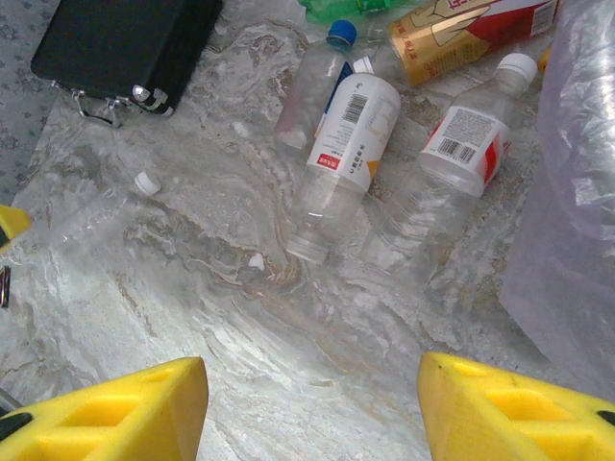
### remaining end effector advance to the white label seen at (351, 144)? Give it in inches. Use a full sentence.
For the fingertips to be even with the white label seen at (351, 144), the arm must advance 10.9 in.

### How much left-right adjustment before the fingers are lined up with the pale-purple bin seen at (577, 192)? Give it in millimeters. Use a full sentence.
The sideways correction needed to align the end effector with the pale-purple bin seen at (577, 192) is 54 mm to the right.

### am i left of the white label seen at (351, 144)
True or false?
True.

